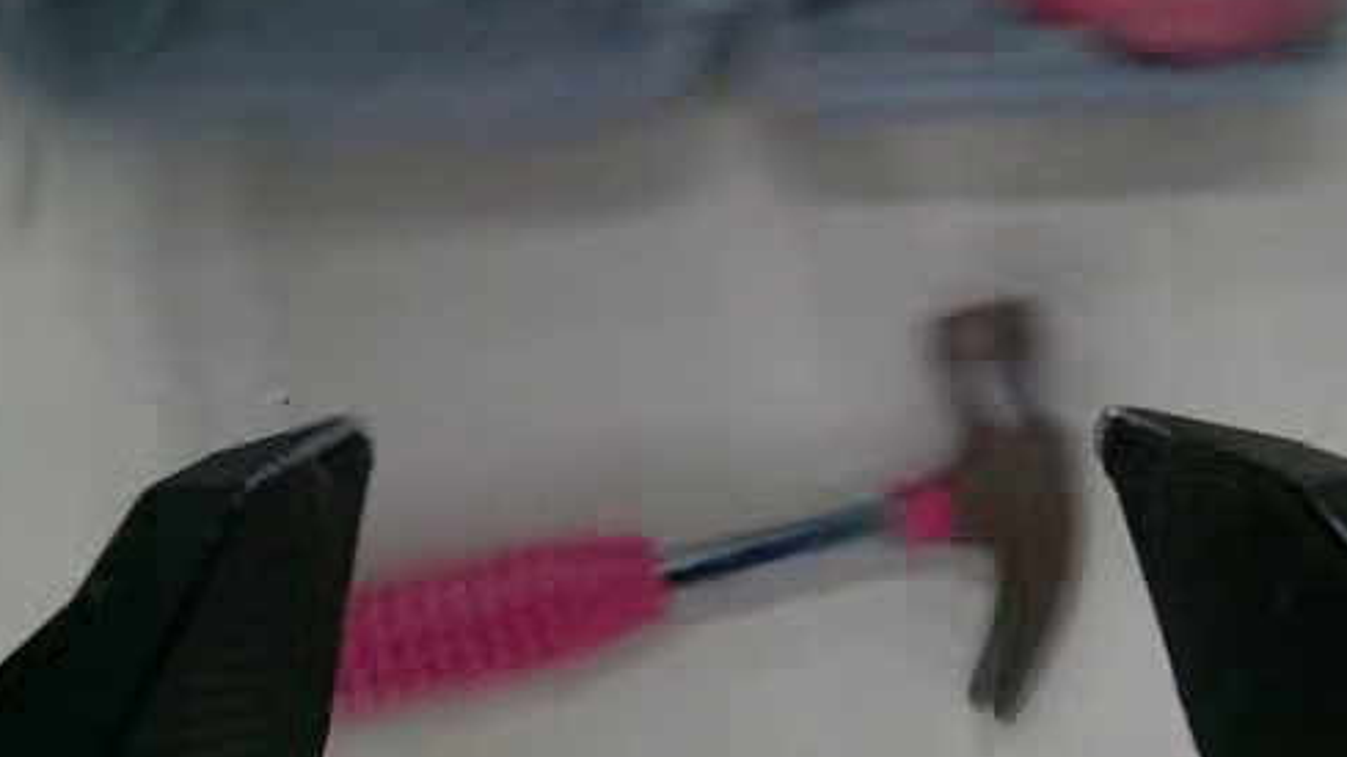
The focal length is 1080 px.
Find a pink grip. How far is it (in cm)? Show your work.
Location: (461, 628)
Edge pixels: (484, 560), (512, 678)
Apparent size = sqrt((512 - 484)^2 + (678 - 560)^2) = 121 px
True size: about 2.1 cm
Distance from the camera = focal length * true size / apparent size = 1080 * 2.1 / 121 = 18.7 cm
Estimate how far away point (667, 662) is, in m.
0.193
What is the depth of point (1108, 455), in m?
0.101
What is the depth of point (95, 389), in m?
0.185
